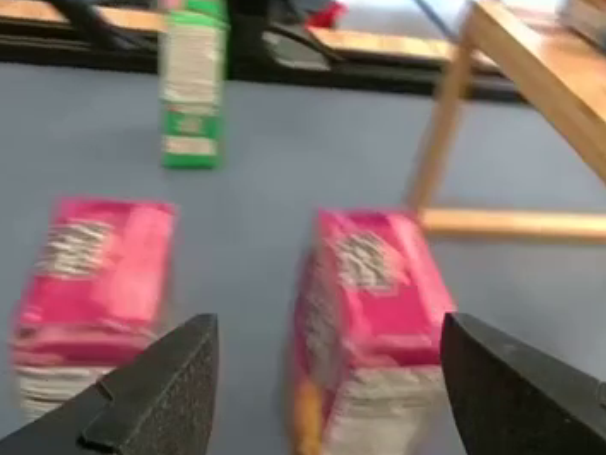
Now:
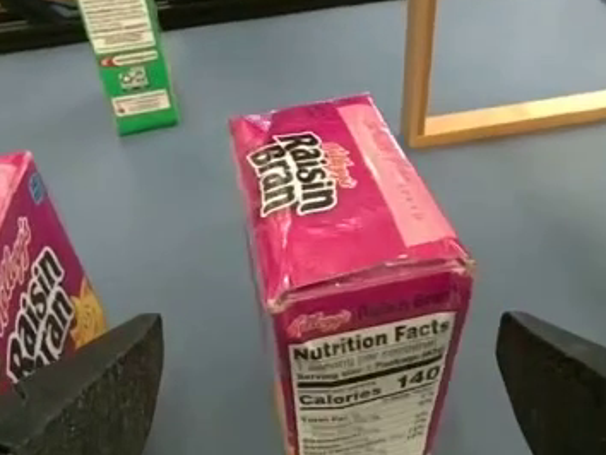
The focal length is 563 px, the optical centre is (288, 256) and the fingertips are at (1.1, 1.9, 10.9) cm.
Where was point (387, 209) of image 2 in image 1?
[423, 298]
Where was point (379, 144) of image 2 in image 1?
[419, 254]
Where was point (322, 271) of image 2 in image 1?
[382, 329]
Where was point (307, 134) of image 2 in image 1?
[373, 235]
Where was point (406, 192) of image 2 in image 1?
[435, 289]
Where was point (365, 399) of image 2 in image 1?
[379, 415]
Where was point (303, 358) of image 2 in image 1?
[355, 380]
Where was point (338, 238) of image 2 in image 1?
[392, 310]
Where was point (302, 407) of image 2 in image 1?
[338, 414]
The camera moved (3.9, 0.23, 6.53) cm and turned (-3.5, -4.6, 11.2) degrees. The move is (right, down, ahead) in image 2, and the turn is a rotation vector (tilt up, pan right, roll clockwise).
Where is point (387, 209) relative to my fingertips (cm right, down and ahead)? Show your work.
In image 1: (423, 298)
Lens distortion: small
Corrected for the turn = (423, 298) rotated by (3.5, 4.6, -11.2) degrees = (474, 232)
Parallax in x = 474 - 387 = 87 px
Pixels from centre = 474 - 288 = 186 px
Depth = (focal length * move right - pixels from centre * move ahead) / parallax = (563 * 3.9 - 186 * 6.53) / 87 = (2195.7 - 1214.58) / 87 = 981.12 / 87 = 11.3 cm
Right of the camera = (x - centre x) * depth / focal length = (387 - 288) * 11.3 / 563 = 2.0 cm
Down from the camera = (y - centre y) * depth / focal length = (209 - 256) * 11.3 / 563 = -0.9 cm
Offset = (right, down, depth) - fingertips = (2.0, -0.9, 11.3) - (1.1, 1.9, 10.9) = (0.9, -2.8, 0.4) cm
If I closed now, would that point be between the fingertips? no
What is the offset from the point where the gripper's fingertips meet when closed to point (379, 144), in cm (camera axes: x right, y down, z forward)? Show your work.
In image 1: (419, 254)
Lens distortion: small
Corrected for the turn = (419, 254) rotated by (3.5, 4.6, -11.2) degrees = (462, 189)
Parallax in x = 462 - 379 = 83 px
Pixels from centre = 462 - 288 = 174 px
Depth = (focal length * move right - pixels from centre * move ahead) / parallax = (563 * 3.9 - 174 * 6.53) / 83 = (2195.7 - 1136.22) / 83 = 1059.48 / 83 = 12.8 cm
Right of the camera = (x - centre x) * depth / focal length = (379 - 288) * 12.8 / 563 = 2.1 cm
Down from the camera = (y - centre y) * depth / focal length = (144 - 256) * 12.8 / 563 = -2.5 cm
Offset = (right, down, depth) - fingertips = (2.1, -2.5, 12.8) - (1.1, 1.9, 10.9) = (1.0, -4.4, 1.9) cm
If I closed now, would that point be between the fingertips? no
